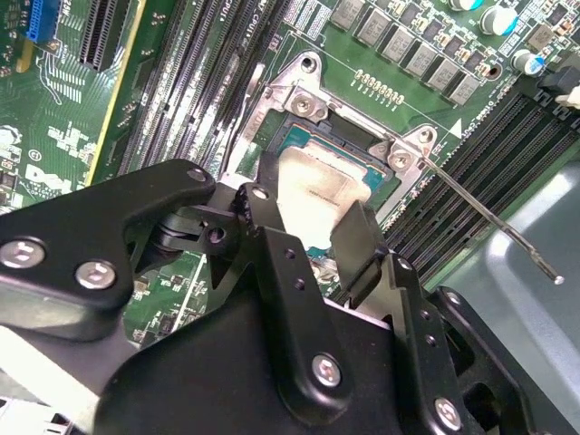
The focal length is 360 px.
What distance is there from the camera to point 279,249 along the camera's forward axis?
0.279 feet

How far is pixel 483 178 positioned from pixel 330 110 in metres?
0.075

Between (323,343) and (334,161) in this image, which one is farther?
(334,161)

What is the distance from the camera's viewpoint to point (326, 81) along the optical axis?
0.135 m

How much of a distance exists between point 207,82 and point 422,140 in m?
0.089

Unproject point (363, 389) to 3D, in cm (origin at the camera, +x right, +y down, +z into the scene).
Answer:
(1.5, 3.5, 7.1)

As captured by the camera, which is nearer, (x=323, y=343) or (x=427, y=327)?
(x=323, y=343)

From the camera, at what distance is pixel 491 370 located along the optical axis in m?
0.094

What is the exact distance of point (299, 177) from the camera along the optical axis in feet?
0.488

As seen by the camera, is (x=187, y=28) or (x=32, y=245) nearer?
(x=32, y=245)

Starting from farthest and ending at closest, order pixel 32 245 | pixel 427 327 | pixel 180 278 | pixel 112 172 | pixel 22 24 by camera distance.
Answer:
pixel 180 278 → pixel 112 172 → pixel 22 24 → pixel 427 327 → pixel 32 245

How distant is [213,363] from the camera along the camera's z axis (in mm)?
62

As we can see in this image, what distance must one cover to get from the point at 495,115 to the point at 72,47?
0.535 ft

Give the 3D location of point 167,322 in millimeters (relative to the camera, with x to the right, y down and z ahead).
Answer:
(-71, 63, 209)

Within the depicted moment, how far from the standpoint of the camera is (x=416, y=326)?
0.088 meters

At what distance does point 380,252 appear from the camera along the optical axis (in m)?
0.122

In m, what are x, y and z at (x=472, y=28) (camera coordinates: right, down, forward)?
(0.065, -0.066, 0.126)

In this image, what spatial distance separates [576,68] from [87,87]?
17.4 centimetres

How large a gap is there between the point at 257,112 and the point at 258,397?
10.7cm

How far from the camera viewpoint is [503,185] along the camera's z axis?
6.20 inches

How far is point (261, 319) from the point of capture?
74 millimetres

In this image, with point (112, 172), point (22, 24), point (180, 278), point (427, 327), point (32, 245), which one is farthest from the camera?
point (180, 278)

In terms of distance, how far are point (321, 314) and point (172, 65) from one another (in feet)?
0.350
